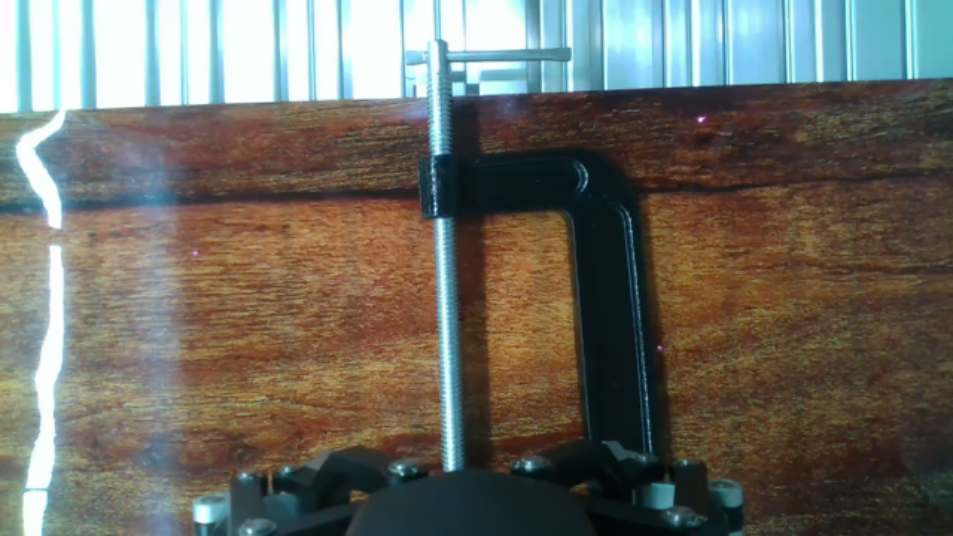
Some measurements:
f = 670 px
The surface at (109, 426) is 0.0 centimeters above the table.
